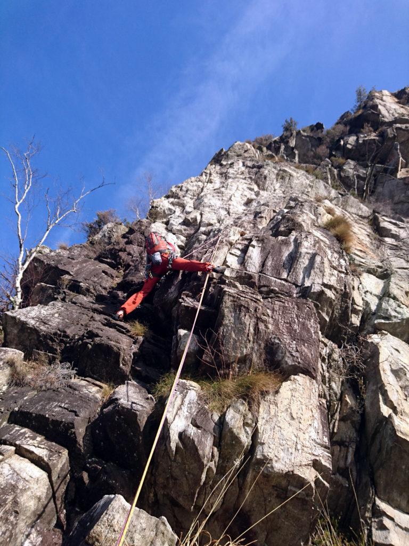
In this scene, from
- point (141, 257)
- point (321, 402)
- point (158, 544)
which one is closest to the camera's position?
point (158, 544)

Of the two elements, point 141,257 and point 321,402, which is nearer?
point 321,402

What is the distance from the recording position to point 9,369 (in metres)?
6.37

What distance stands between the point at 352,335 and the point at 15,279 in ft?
30.9

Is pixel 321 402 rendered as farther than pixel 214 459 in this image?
Yes

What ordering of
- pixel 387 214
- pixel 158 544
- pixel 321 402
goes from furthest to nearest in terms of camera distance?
pixel 387 214 > pixel 321 402 > pixel 158 544

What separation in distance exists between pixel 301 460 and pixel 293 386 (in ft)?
3.81

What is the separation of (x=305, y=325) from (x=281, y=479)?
275 cm

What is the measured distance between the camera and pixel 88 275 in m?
9.70

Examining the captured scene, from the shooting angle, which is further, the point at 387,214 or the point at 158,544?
the point at 387,214

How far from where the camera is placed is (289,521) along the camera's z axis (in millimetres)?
4426

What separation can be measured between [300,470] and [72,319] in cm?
585

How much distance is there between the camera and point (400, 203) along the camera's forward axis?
1509 cm

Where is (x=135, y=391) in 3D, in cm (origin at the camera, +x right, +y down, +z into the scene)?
(-130, 221, 584)

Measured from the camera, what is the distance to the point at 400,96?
26547 mm

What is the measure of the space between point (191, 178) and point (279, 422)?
13.6 m

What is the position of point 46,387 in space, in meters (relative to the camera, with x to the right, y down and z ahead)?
(-3.08, 2.23, 6.08)

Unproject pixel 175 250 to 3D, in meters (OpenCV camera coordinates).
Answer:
(-0.92, -0.70, 9.95)

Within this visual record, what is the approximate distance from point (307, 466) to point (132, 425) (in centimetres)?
273

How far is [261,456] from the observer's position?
14.7 ft

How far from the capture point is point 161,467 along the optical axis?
4.59 m

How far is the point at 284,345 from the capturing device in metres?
5.79

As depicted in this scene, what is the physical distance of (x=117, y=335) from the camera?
7.15 metres
